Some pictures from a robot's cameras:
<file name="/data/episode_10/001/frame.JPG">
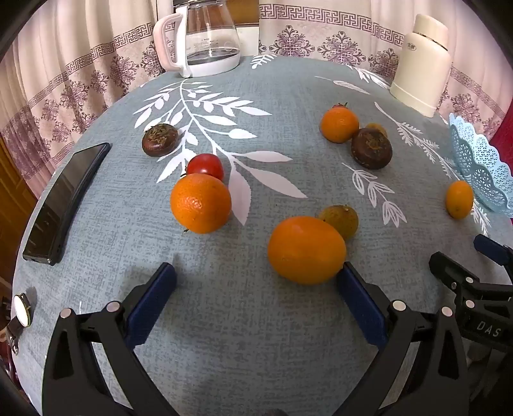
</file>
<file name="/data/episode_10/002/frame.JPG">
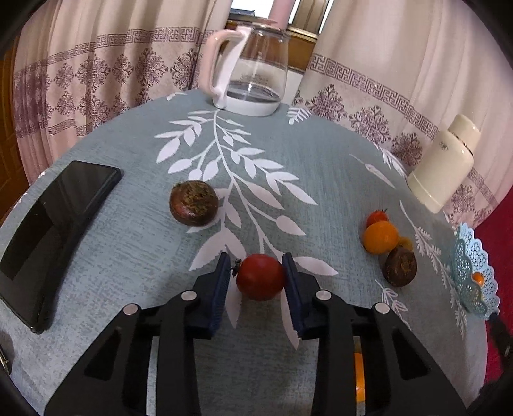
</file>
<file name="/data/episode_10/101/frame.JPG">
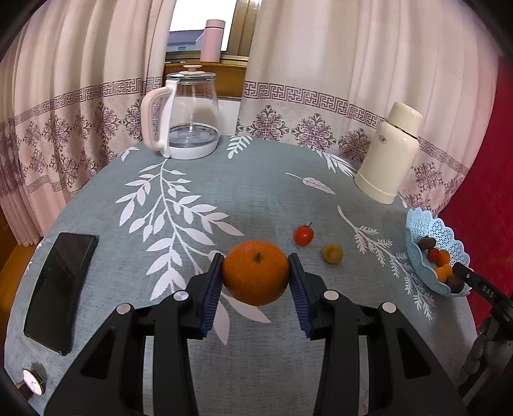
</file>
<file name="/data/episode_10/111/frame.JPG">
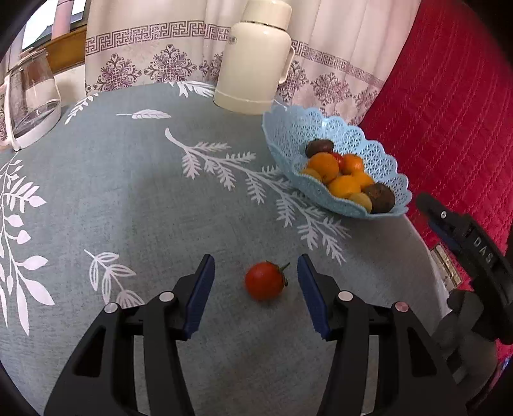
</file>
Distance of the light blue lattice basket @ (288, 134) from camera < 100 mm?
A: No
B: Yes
A

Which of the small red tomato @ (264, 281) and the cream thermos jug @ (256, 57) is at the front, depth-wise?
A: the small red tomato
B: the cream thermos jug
A

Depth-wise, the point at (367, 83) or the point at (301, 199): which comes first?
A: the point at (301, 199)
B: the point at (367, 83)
A

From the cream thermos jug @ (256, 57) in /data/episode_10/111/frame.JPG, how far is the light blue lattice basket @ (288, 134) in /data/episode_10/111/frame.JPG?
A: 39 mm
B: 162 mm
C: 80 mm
B

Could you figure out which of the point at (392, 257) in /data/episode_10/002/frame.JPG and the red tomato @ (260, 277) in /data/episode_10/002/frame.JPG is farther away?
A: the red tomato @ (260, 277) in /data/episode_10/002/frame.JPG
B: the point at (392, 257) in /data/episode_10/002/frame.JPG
B

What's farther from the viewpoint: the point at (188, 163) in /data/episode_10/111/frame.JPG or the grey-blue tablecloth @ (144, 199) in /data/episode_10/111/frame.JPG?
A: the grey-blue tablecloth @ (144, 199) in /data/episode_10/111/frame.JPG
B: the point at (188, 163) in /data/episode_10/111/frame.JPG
B

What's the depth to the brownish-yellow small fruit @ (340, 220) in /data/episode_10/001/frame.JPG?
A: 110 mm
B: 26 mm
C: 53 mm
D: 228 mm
A

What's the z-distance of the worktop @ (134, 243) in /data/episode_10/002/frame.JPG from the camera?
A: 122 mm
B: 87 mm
A

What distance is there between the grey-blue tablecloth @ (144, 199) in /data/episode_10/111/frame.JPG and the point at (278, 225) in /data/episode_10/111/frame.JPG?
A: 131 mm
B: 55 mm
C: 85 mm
A

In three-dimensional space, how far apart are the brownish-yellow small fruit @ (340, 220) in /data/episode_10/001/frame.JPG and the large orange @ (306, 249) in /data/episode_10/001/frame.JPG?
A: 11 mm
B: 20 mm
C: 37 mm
C

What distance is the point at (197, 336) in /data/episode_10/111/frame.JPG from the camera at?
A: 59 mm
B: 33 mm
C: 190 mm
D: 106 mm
D

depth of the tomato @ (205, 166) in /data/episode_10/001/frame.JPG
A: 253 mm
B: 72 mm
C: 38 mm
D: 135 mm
D

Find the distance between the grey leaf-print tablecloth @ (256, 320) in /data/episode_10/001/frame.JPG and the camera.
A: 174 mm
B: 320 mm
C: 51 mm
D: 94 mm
D

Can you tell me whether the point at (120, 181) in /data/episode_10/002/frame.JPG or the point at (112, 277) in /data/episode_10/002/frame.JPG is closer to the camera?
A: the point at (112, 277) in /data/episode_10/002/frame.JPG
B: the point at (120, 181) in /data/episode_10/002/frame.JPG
A

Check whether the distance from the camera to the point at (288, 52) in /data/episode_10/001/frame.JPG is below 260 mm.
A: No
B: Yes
A

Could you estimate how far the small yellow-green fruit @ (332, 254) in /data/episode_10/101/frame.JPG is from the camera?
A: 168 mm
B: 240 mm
B

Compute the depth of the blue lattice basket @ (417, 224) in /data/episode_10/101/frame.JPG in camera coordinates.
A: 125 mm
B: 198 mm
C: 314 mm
C

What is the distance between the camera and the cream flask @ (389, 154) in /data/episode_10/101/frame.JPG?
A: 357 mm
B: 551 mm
A

